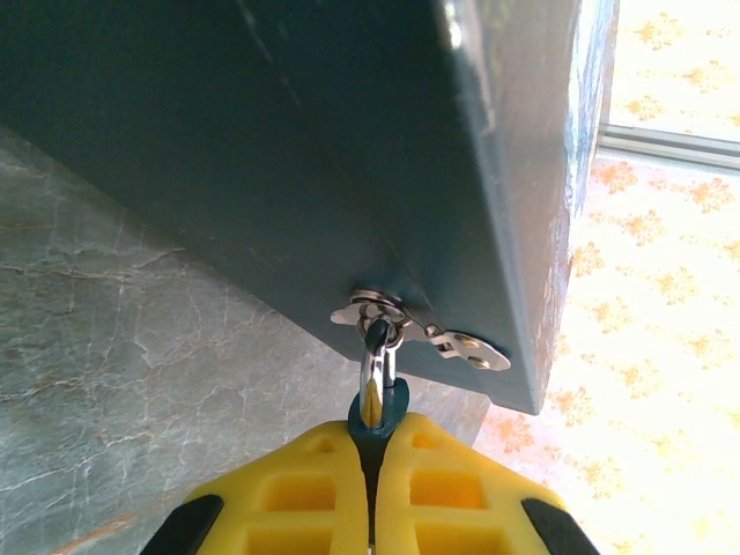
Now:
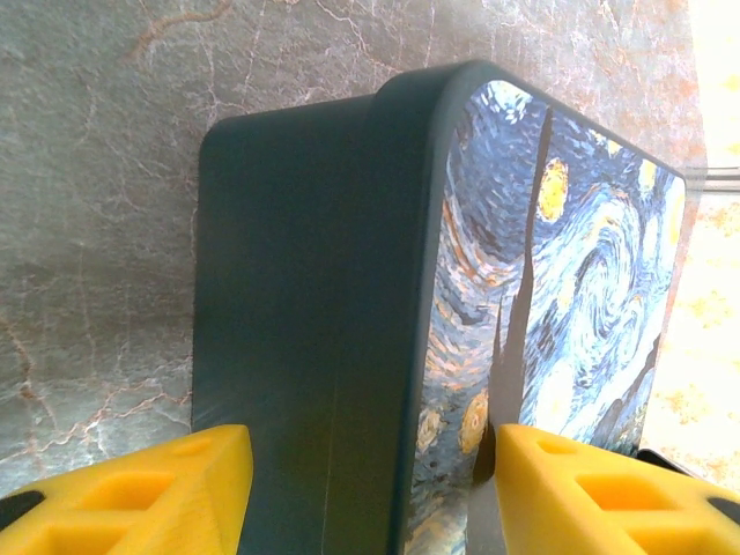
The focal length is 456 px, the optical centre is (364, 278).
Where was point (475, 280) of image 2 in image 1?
out of view
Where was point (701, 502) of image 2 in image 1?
on the gripper
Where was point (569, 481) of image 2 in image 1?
on the gripper
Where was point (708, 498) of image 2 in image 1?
on the gripper
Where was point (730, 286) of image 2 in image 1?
[605, 240]
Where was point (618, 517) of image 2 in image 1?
on the gripper
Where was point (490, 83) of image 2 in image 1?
out of view
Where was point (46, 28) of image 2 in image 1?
out of view
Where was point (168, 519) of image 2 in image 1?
on the gripper
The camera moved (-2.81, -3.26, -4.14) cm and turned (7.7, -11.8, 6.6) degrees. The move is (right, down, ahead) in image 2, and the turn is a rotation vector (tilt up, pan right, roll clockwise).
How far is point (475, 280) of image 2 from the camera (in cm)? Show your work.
Match in image 1: out of view, so can't triangulate
Estimated depth ≈ 7.5 cm
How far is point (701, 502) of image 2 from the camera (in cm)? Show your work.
Match in image 1: it moves with the camera, so can't triangulate
Estimated depth ≈ 6.2 cm
